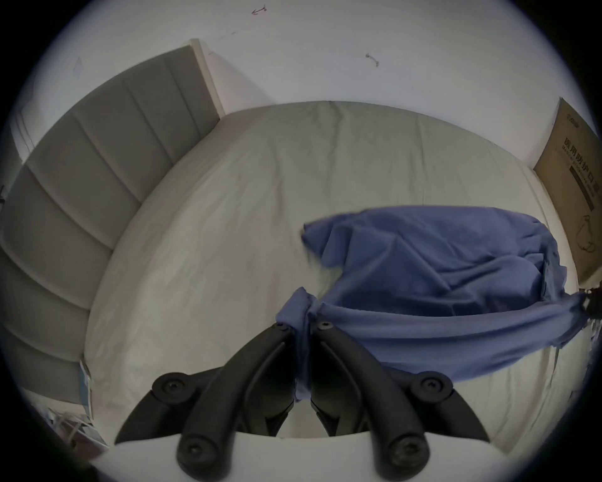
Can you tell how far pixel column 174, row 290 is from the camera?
8.0 inches
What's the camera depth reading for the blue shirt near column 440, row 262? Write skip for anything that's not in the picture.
6.8 inches
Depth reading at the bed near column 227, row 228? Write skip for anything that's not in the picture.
9.5 inches
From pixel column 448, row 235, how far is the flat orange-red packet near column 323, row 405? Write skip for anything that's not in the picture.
skip
